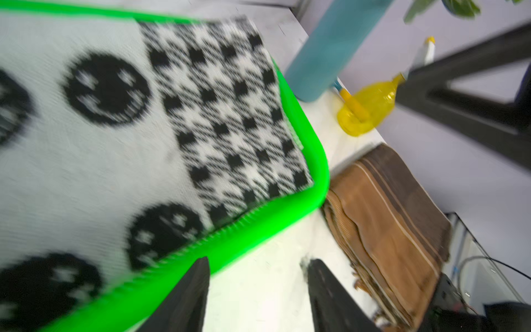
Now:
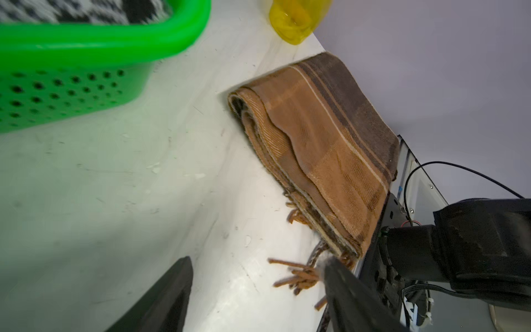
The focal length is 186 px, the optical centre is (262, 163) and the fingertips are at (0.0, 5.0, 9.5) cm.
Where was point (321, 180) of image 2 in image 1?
[380, 260]
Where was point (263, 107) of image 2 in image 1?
[340, 204]
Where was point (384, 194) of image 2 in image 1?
[435, 278]
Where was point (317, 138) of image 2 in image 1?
[377, 224]
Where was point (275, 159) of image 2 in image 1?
[346, 239]
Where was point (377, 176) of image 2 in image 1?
[428, 260]
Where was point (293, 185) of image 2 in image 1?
[359, 261]
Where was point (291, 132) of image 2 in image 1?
[358, 221]
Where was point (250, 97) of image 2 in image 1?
[331, 197]
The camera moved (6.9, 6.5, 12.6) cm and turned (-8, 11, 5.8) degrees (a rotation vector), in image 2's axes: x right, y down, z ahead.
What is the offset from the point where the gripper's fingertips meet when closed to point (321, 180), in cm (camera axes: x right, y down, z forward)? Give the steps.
Same point in image 1: (380, 260)
Lens distortion: small, but non-square pixels can throw off triangulation
Depth ≈ 21.8 cm
Right of the camera = (x − centre x) × depth ÷ focal length = (321 − 262) × 21.8 ÷ 186 = 6.9 cm
Down from the camera = (y − centre y) × depth ÷ focal length = (180 − 163) × 21.8 ÷ 186 = 2.0 cm
From the fingertips = (right, down, depth) − fingertips = (6.9, 2.0, 21.8) − (0.0, 5.0, 9.5) = (6.9, -3.0, 12.3) cm
Would the fingertips close on that exact spot? no
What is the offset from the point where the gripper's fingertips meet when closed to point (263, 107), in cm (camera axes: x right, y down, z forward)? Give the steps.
Same point in image 1: (340, 204)
Lens distortion: small, but non-square pixels can throw off triangulation
Depth ≈ 20.6 cm
Right of the camera ≈ 0.1 cm
Down from the camera ≈ -5.8 cm
From the fingertips = (right, down, depth) − fingertips = (0.1, -5.8, 20.6) − (0.0, 5.0, 9.5) = (0.1, -10.8, 11.1) cm
Would the fingertips close on that exact spot? no
